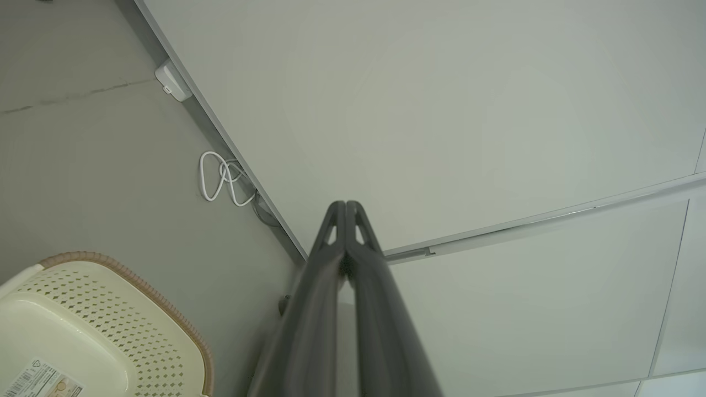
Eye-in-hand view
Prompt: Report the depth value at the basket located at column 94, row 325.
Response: 37.4cm from the camera.

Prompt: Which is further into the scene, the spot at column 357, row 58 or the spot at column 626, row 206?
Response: The spot at column 626, row 206 is further away.

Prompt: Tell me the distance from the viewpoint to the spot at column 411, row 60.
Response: Roughly 61.1cm.

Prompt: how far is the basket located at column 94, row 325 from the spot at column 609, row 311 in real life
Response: Looks like 148.8cm.

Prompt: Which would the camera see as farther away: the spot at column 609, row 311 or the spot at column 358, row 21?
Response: The spot at column 609, row 311 is deeper.

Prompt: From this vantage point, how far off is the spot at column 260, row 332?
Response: It's about 74.9cm away.

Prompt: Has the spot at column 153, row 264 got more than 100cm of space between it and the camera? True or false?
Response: false

